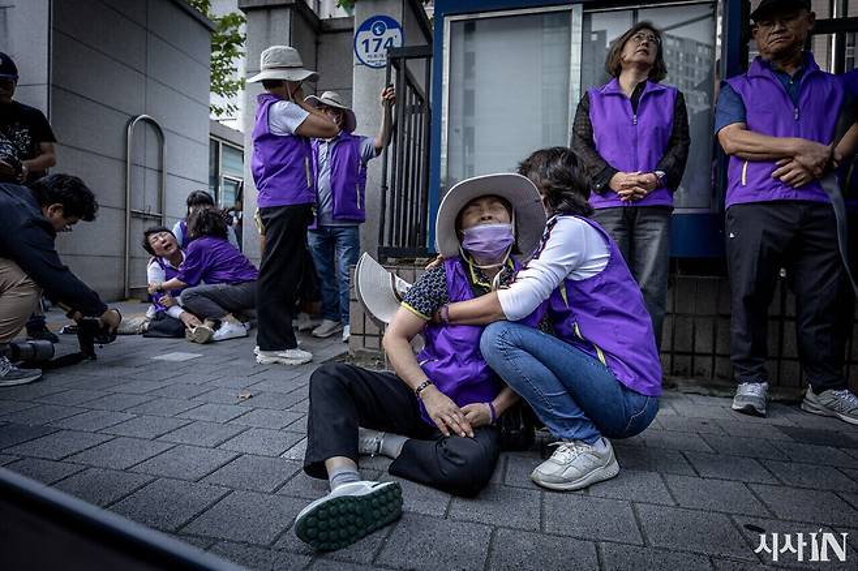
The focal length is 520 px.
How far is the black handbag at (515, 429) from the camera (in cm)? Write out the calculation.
Edges: (518, 401), (518, 451)
Real size ~ 21.9 cm
Apparent size = 451 - 401 = 50 px
Depth = focal length * real size / apparent size = 520 * 21.9 / 50 = 227.8 cm
